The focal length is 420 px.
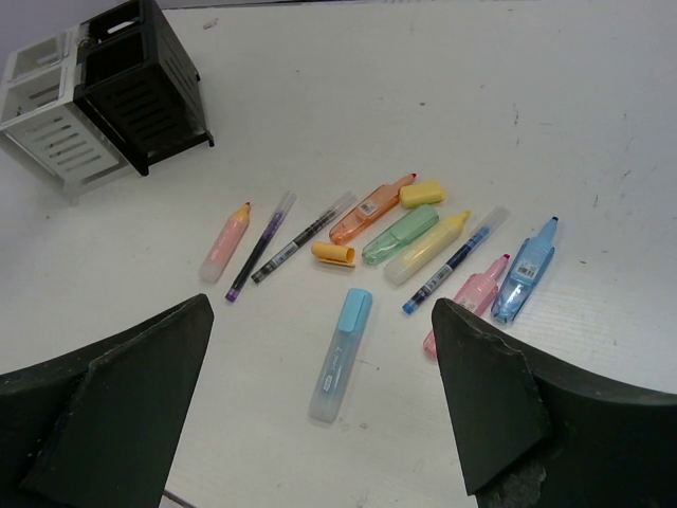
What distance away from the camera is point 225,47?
0.688m

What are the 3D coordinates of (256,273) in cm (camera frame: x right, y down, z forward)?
(-8.5, 1.3, 43.0)

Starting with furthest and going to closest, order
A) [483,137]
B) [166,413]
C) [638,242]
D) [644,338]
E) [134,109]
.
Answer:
[134,109]
[483,137]
[638,242]
[644,338]
[166,413]

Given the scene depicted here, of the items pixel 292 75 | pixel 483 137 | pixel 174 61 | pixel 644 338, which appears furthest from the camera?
pixel 292 75

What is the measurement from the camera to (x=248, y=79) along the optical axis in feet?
2.046

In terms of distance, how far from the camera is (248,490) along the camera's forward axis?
33.1cm

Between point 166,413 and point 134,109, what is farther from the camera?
point 134,109

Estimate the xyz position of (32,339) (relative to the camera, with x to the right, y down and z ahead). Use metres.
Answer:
(-0.350, 0.090, 0.468)

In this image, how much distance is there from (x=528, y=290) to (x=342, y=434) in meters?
0.196

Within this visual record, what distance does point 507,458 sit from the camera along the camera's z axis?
3.42 inches

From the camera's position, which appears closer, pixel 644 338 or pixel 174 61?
pixel 644 338

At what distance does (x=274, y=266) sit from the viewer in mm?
431

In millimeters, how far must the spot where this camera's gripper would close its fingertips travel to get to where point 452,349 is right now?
48

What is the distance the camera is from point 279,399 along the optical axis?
36.3cm

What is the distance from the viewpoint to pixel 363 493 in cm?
31.1

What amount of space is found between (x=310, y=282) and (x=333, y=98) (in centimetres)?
27.4

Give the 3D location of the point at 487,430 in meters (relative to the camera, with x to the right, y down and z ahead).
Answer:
(0.035, 0.041, 0.098)

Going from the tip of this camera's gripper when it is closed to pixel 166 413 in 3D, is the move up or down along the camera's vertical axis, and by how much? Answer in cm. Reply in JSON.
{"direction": "down", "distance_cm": 2.5}

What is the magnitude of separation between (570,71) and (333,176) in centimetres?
30.1

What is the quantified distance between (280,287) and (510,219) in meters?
0.235

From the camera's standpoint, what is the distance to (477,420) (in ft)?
0.344

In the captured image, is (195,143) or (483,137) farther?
(195,143)

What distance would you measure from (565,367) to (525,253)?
0.983ft

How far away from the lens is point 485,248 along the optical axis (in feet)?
1.276

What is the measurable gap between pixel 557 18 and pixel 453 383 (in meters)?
0.586

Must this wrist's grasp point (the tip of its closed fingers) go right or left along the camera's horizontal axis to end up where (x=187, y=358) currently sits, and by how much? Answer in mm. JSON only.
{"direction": "left", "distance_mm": 41}

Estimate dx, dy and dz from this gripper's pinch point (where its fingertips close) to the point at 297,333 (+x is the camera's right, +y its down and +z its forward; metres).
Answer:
(-0.032, 0.053, 0.242)
